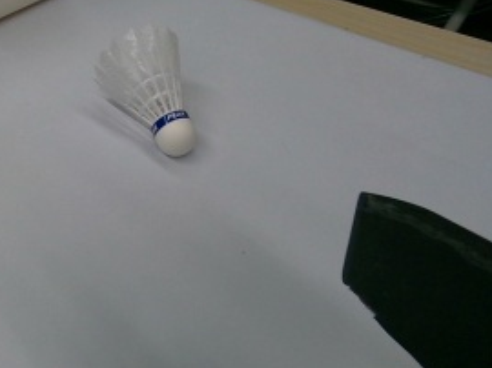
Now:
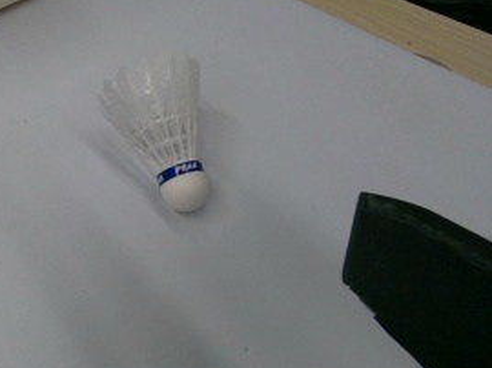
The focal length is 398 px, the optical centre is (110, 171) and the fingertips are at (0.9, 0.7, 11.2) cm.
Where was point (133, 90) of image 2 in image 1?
[125, 55]
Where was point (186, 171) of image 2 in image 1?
[175, 118]
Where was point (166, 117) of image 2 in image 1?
[155, 76]
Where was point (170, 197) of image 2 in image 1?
[163, 143]
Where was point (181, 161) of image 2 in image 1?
[170, 110]
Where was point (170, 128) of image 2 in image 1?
[159, 85]
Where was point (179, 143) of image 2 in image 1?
[167, 95]
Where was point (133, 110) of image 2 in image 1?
[127, 73]
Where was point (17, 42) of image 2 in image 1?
[13, 45]
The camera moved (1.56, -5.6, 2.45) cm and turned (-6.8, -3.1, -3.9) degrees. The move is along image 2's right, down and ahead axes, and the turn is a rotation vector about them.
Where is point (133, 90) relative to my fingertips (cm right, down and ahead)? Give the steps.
Same point in image 1: (125, 55)
Lens distortion: small
With the camera's turn undone = (125, 55) rotated by (6.8, 3.1, 3.9) degrees = (158, 3)
Disparity in y = 3 − 90 = -87 px
Pixels from centre = 3 − 171 = -168 px
Depth = (focal length × move down − pixels from centre × move ahead) / disparity = (398 × (-5.6) − (-168) × 2.45) / (-87) = (-2228.8 − (-411.6)) / (-87) = -1817.2 / (-87) = 20.9 cm
Right of the camera = (x − centre x) × depth / focal length = (133 − 110) × 20.9 / 398 = 1.2 cm
Down from the camera = (y − centre y) × depth / focal length = (90 − 171) × 20.9 / 398 = -4.3 cm
From the fingertips = (right, down, depth) − fingertips = (1.2, -4.3, 20.9) − (0.9, 0.7, 11.2) = (0.3, -5.0, 9.7) cm
Would the fingertips close on that exact spot? no
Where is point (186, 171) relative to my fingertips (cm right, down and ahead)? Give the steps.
Same point in image 1: (175, 118)
Lens distortion: small
With the camera's turn undone = (175, 118) rotated by (6.8, 3.1, 3.9) degrees = (204, 74)
Disparity in y = 74 − 171 = -97 px
Pixels from centre = 74 − 171 = -97 px
Depth = (focal length × move down − pixels from centre × move ahead) / disparity = (398 × (-5.6) − (-97) × 2.45) / (-97) = (-2228.8 − (-237.65)) / (-97) = -1991.15 / (-97) = 20.5 cm
Right of the camera = (x − centre x) × depth / focal length = (186 − 110) × 20.5 / 398 = 3.9 cm
Down from the camera = (y − centre y) × depth / focal length = (171 − 171) × 20.5 / 398 = 0.0 cm
From the fingertips = (right, down, depth) − fingertips = (3.9, 0.0, 20.5) − (0.9, 0.7, 11.2) = (3.0, -0.7, 9.3) cm
Would the fingertips close on that exact spot? no
